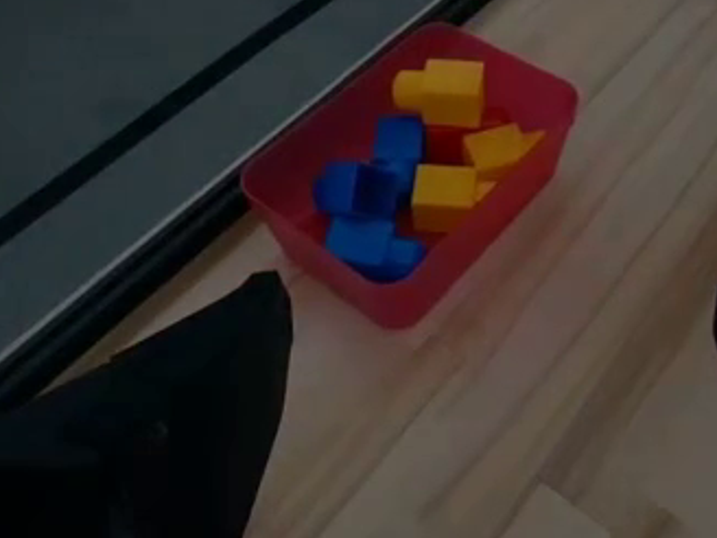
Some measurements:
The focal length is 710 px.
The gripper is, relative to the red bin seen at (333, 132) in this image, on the right.
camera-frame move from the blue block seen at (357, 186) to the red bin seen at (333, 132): 2 cm left, 3 cm up and 3 cm forward
